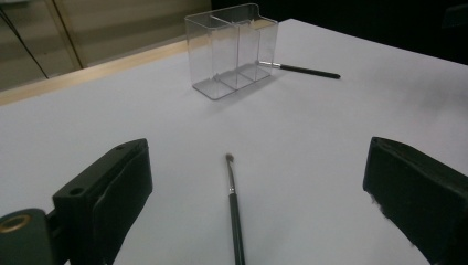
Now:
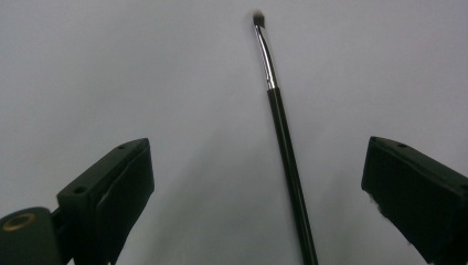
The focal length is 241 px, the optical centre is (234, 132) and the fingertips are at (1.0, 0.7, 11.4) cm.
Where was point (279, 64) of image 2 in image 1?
[239, 183]
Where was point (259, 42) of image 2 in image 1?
[228, 169]
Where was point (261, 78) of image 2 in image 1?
[225, 189]
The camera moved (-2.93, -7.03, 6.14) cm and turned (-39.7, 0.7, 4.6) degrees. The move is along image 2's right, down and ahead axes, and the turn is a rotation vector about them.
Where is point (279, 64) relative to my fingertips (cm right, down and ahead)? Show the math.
Same point in image 1: (239, 183)
Lens distortion: small
Corrected for the turn = (239, 183) rotated by (39.7, -0.7, -4.6) degrees = (233, 5)
Parallax in y = 5 - 64 = -59 px
Pixels from centre = 5 - 132 = -127 px
Depth = (focal length * move down - pixels from centre * move ahead) / parallax = (241 * (-7.03) - (-127) * 6.14) / (-59) = (-1694.23 - (-779.78)) / (-59) = -914.45 / (-59) = 15.5 cm
Right of the camera = (x - centre x) * depth / focal length = (279 - 234) * 15.5 / 241 = 2.9 cm
Down from the camera = (y - centre y) * depth / focal length = (64 - 132) * 15.5 / 241 = -4.4 cm
From the fingertips = (right, down, depth) - fingertips = (2.9, -4.4, 15.5) - (1.0, 0.7, 11.4) = (1.9, -5.1, 4.1) cm
Would closing now pinch that exact spot? no
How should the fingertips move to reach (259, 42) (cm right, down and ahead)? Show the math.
Same point in image 1: (228, 169)
Lens distortion: small
Corrected for the turn = (228, 169) rotated by (39.7, -0.7, -4.6) degrees = (220, -12)
Parallax in y = -12 - 42 = -54 px
Pixels from centre = -12 - 132 = -144 px
Depth = (focal length * move down - pixels from centre * move ahead) / parallax = (241 * (-7.03) - (-144) * 6.14) / (-54) = (-1694.23 - (-884.16)) / (-54) = -810.07 / (-54) = 15.0 cm
Right of the camera = (x - centre x) * depth / focal length = (259 - 234) * 15.0 / 241 = 1.6 cm
Down from the camera = (y - centre y) * depth / focal length = (42 - 132) * 15.0 / 241 = -5.6 cm
From the fingertips = (right, down, depth) - fingertips = (1.6, -5.6, 15.0) - (1.0, 0.7, 11.4) = (0.6, -6.3, 3.6) cm
Would closing now pinch that exact spot? no
